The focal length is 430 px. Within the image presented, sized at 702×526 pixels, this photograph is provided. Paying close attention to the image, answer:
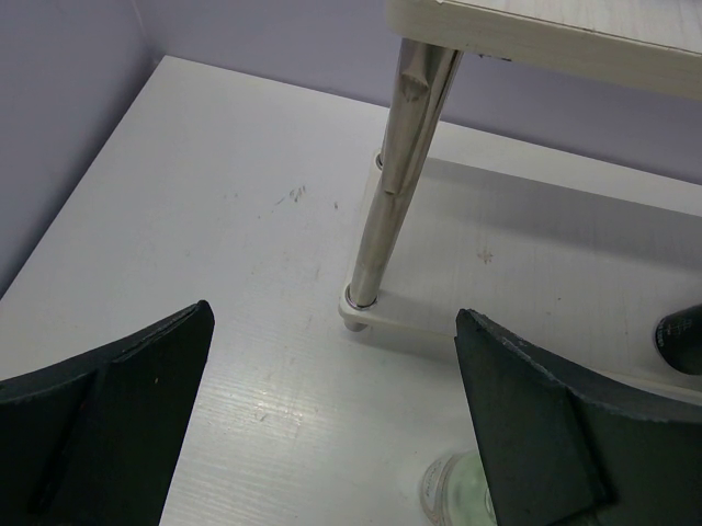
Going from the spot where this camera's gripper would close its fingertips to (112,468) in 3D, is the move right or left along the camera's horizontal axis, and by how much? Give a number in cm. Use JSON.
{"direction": "left", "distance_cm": 4.5}

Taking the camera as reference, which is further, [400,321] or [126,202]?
[126,202]

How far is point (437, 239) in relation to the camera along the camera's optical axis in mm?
420

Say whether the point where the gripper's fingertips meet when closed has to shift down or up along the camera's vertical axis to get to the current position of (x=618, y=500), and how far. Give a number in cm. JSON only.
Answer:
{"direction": "down", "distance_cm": 1.6}

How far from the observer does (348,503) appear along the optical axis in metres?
0.371

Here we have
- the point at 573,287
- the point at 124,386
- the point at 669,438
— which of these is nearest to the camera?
the point at 669,438

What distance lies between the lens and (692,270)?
0.428 meters

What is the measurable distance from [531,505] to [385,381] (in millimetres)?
339

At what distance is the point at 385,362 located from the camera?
42.8 cm

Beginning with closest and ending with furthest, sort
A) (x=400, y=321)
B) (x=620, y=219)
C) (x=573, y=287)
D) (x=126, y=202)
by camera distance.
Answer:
(x=400, y=321)
(x=573, y=287)
(x=620, y=219)
(x=126, y=202)

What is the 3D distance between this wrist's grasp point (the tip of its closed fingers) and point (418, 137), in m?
0.094

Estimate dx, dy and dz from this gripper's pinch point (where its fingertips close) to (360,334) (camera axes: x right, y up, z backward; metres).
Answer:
(0.017, -0.053, -0.289)

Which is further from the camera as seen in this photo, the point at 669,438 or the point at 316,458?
the point at 316,458

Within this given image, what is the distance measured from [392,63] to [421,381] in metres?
0.381

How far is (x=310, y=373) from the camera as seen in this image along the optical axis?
1.370 feet

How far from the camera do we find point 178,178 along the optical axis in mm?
506

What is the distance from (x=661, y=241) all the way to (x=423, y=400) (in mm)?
298

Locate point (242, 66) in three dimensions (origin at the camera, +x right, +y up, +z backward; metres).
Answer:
(-0.146, 0.274, -0.586)

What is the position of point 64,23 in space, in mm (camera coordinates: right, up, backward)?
(-295, 251, -440)

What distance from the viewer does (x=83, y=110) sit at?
1.625 feet

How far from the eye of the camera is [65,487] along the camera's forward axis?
76 millimetres

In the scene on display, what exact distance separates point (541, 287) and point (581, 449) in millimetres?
368

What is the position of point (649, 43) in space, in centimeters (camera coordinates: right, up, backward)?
(9.2, 6.8, -13.0)

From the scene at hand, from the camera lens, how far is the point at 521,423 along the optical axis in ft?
0.301

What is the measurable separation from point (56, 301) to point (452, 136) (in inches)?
19.70

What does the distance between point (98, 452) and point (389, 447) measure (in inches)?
13.60

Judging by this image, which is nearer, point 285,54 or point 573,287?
point 573,287
